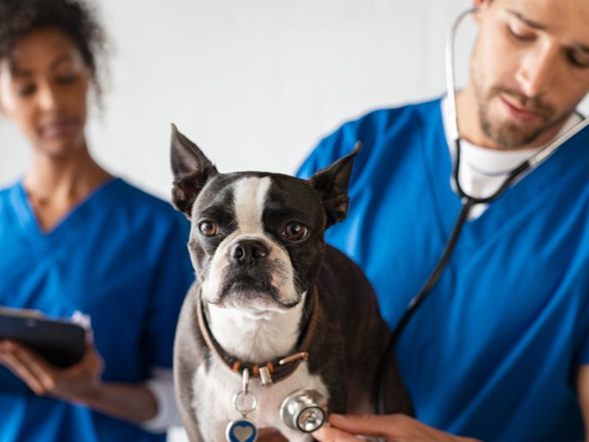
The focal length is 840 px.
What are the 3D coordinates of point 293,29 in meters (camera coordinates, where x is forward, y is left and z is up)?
(1.98, 0.00, 0.45)

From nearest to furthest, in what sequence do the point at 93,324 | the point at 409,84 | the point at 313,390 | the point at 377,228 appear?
1. the point at 313,390
2. the point at 377,228
3. the point at 93,324
4. the point at 409,84

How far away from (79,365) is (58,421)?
0.19 m

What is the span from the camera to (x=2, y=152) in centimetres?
241

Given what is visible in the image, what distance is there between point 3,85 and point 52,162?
0.58 feet

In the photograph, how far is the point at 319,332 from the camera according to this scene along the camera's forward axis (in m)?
0.79

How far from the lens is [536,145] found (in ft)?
4.02

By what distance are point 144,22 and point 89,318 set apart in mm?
979

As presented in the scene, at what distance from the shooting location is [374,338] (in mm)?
949

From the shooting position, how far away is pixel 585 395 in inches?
44.8

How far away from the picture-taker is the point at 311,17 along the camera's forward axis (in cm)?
196

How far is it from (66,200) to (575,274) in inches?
37.3

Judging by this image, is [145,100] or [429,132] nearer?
[429,132]

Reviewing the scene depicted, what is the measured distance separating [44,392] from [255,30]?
1.02 meters

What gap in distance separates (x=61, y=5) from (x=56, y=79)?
19 centimetres

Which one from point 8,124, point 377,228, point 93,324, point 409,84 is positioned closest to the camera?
point 377,228

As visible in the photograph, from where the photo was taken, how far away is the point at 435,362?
118cm

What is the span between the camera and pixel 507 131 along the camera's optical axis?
3.78 feet

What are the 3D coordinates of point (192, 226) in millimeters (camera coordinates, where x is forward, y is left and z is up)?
(741, 90, -5)

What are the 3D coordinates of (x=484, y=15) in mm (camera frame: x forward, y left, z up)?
(1191, -264, 286)

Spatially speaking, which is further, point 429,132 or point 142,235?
point 142,235

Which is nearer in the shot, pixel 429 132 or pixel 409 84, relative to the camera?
pixel 429 132

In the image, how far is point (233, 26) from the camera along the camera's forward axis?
204 cm
